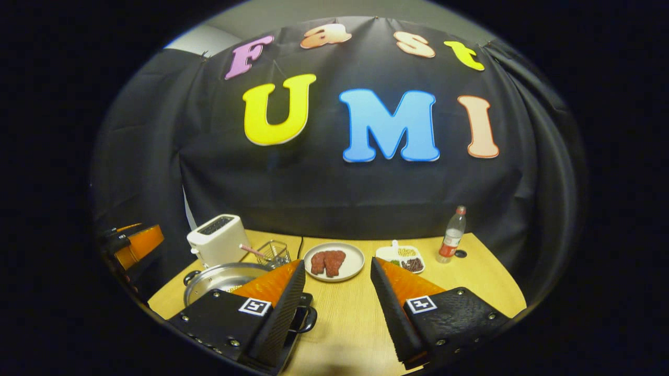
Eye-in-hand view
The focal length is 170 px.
I'd like the distance from the camera to the surface at x=461, y=111. Measure in centimeters. Round it.
=> 43 centimeters
How far off is the surface at x=208, y=248 from whoever took this picture, in centimeters? Round it.
=> 35 centimeters
How far would I have to move to get from the surface at x=346, y=222 to the surface at x=466, y=241 in a straight line, in centimeters? Round it.
=> 52 centimeters
What depth would a depth sensor at the camera report for the surface at x=208, y=214, in centimeters? Round it.
=> 68 centimeters
Estimate how far the surface at x=461, y=111 lies from the surface at x=208, y=214 in the physical scene. Measure in centimeters. Round it.
=> 126 centimeters
